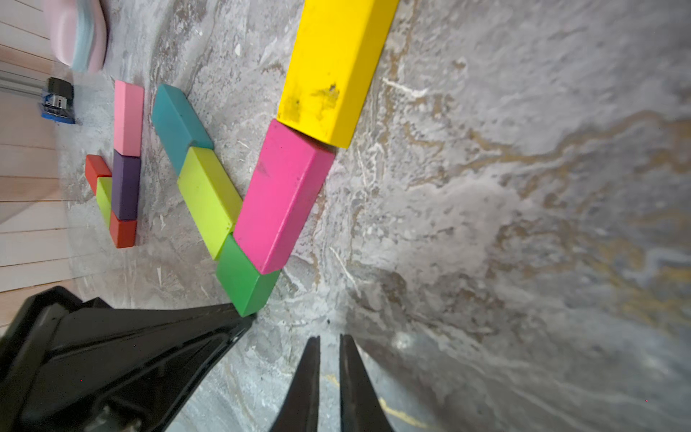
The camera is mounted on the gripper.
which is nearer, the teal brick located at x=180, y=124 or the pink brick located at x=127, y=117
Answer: teal brick
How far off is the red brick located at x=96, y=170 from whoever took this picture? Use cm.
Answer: 29
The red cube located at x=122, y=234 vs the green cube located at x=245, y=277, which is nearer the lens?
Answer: green cube
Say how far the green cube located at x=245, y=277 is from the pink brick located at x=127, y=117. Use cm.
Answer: 21
